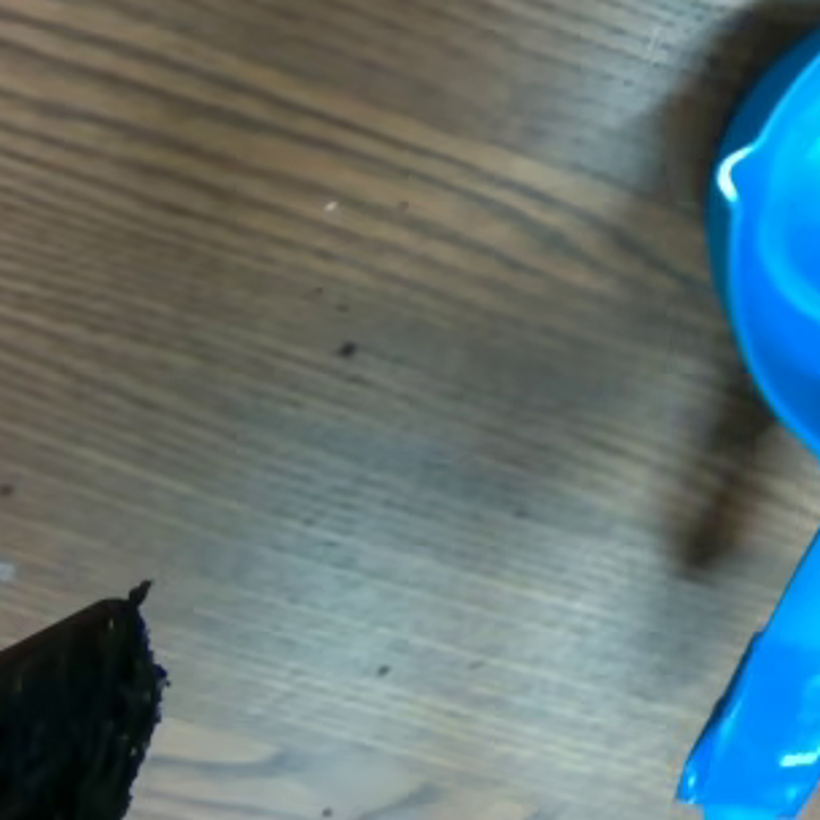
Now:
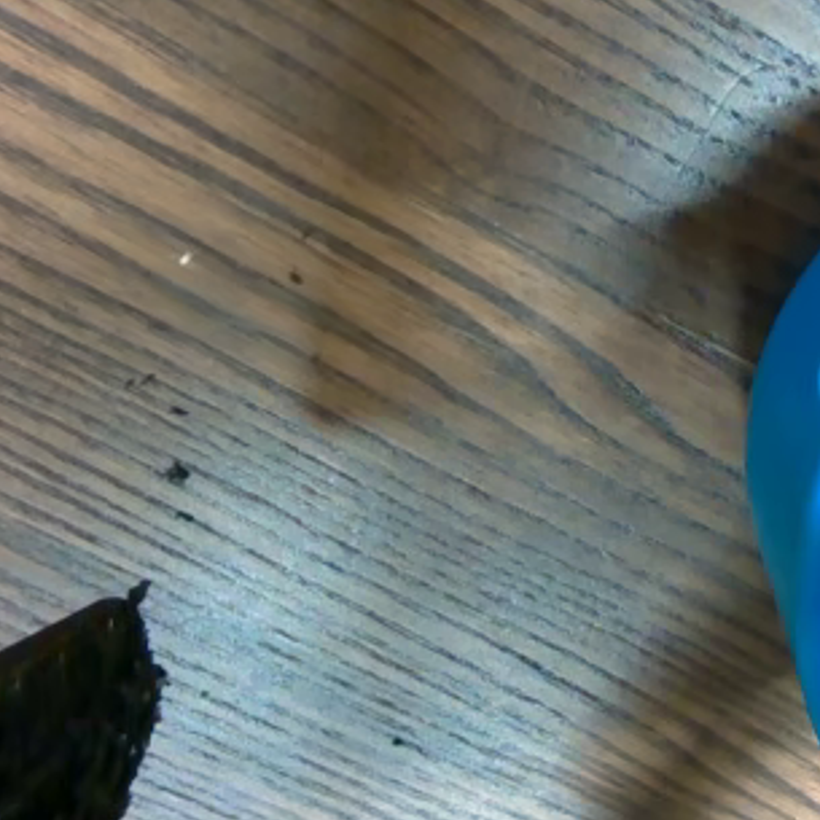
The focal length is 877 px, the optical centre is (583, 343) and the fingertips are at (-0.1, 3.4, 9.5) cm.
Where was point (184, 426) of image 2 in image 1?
[347, 318]
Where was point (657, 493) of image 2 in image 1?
[664, 309]
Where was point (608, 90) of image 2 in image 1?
[581, 45]
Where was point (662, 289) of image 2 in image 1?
[640, 169]
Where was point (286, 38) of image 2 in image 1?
[372, 52]
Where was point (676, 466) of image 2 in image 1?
[673, 288]
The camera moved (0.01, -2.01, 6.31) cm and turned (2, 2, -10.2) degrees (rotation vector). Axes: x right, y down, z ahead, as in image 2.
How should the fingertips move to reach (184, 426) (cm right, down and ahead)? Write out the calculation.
Same point in image 1: (347, 318)
Lens distortion: small
Corrected for the turn = (347, 318) rotated by (-2, -2, 10.2) degrees = (320, 304)
Shift in x = 320 − 184 = 136 px
Pixels from centre = 320 − 583 = -263 px
Depth = (focal length × move right − pixels from centre × move ahead) ÷ shift = (877 × 0.01 − (-263) × 6.31) ÷ 136 = (8.77 − (-1659.53)) ÷ 136 = 1668.3 ÷ 136 = 12.3 cm
Right of the camera = (x − centre x) × depth ÷ focal length = (184 − 583) × 12.3 ÷ 877 = -5.6 cm
Down from the camera = (y − centre y) × depth ÷ focal length = (426 − 343) × 12.3 ÷ 877 = 1.2 cm
Offset = (right, down, depth) − fingertips = (-5.6, 1.2, 12.3) − (-0.1, 3.4, 9.5) = (-5.5, -2.2, 2.8) cm
Between the fingers? no
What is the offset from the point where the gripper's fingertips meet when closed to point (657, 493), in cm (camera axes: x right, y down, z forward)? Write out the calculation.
Same point in image 1: (664, 309)
Lens distortion: small
Corrected for the turn = (664, 309) rotated by (-2, -2, 10.2) degrees = (635, 352)
Shift in y = 352 − 493 = -141 px
Pixels from centre = 352 − 343 = 9 px
Depth = (focal length × move down − pixels from centre × move ahead) ÷ shift = (877 × (-2.01) − 9 × 6.31) ÷ (-141) = (-1762.77 − 56.79) ÷ (-141) = -1819.56 ÷ (-141) = 12.9 cm
Right of the camera = (x − centre x) × depth ÷ focal length = (657 − 583) × 12.9 ÷ 877 = 1.1 cm
Down from the camera = (y − centre y) × depth ÷ focal length = (493 − 343) × 12.9 ÷ 877 = 2.2 cm
Offset = (right, down, depth) − fingertips = (1.1, 2.2, 12.9) − (-0.1, 3.4, 9.5) = (1.2, -1.2, 3.4) cm
Between the fingers? no
